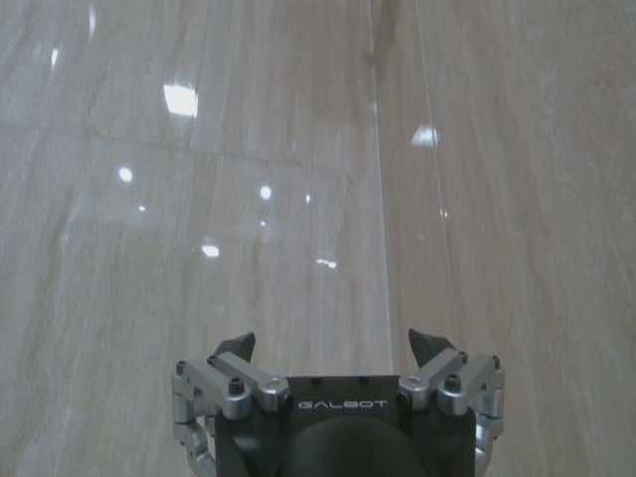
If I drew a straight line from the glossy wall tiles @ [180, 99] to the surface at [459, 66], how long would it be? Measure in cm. 63.9
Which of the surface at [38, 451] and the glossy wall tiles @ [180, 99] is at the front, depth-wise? surface at [38, 451]
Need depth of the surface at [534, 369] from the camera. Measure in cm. 35.6
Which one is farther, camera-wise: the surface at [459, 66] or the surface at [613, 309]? surface at [459, 66]
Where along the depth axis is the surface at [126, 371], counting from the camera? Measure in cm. 59.7
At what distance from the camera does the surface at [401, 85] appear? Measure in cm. 74.8
